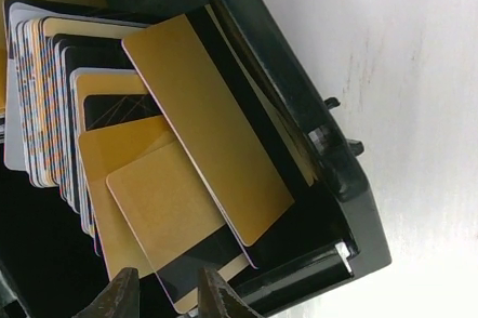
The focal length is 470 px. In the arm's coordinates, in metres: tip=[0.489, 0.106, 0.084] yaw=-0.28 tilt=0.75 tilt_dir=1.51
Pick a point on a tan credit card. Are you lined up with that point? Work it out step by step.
Tan credit card: pixel (169, 210)
Spot straight below the gripper: (171, 269)
Gap right in the image: about -0.001 m
Gap up in the image: about 0.019 m
Image right, in the arm's axes = (cos(yaw), sin(yaw)) = (cos(-0.28), sin(-0.28)) = (0.961, -0.276)
Image up, in the arm's axes = (-sin(yaw), cos(yaw)) = (0.276, 0.961)
Move = gap right * image right + gap up * image up = -0.001 * (0.961, -0.276) + 0.019 * (0.276, 0.961) = (0.004, 0.019) m
Goal = tip + move = (0.489, 0.106) + (0.004, 0.019) = (0.493, 0.125) m
Length of the move = sqrt(0.004^2 + 0.019^2) = 0.019 m
Lined up (within 0.02 m)? 0.019 < 0.02, so yes
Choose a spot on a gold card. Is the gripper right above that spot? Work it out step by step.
Gold card: pixel (185, 83)
Spot straight below the gripper: (171, 269)
Gap right in the image: about 0.002 m
Gap up in the image: about 0.061 m
Image right, in the arm's axes = (cos(yaw), sin(yaw)) = (cos(-0.28), sin(-0.28)) = (0.961, -0.276)
Image up, in the arm's axes = (-sin(yaw), cos(yaw)) = (0.276, 0.961)
Move = gap right * image right + gap up * image up = 0.002 * (0.961, -0.276) + 0.061 * (0.276, 0.961) = (0.019, 0.058) m
Goal = tip + move = (0.489, 0.106) + (0.019, 0.058) = (0.508, 0.164) m
Length of the move = sqrt(0.019^2 + 0.058^2) = 0.061 m
Lined up (within 0.02 m)? 0.061 >= 0.02, so no
